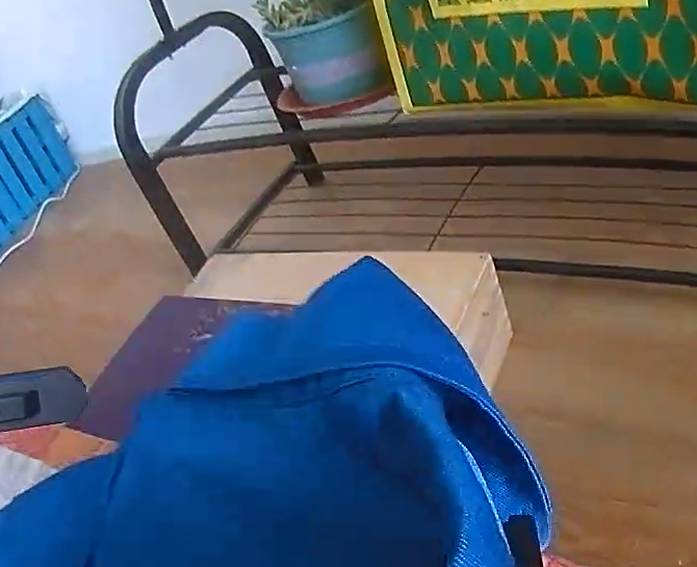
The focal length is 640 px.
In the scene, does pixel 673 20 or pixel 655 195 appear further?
pixel 655 195

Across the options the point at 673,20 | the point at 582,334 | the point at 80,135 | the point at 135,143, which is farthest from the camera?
the point at 80,135

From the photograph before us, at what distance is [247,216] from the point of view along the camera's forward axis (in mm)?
1050

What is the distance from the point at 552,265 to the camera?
0.73m

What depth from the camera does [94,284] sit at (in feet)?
4.08

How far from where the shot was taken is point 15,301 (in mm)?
1369

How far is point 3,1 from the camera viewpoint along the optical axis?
1509 mm

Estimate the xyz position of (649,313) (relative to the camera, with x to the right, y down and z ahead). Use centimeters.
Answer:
(32.7, 2.9, 64.6)

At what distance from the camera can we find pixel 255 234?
104.0 centimetres

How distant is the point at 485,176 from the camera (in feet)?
3.02

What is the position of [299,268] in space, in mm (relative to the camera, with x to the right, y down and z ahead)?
(-56, -17, 728)

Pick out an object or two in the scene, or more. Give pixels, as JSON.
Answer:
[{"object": "jacket", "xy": [266, 524]}]

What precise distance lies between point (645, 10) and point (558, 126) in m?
0.15

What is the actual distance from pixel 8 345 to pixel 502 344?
1.04 m

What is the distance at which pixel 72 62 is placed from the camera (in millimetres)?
1572

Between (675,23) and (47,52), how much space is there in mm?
1657

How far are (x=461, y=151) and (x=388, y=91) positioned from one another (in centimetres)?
28.9

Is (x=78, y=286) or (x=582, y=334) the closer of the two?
(x=582, y=334)
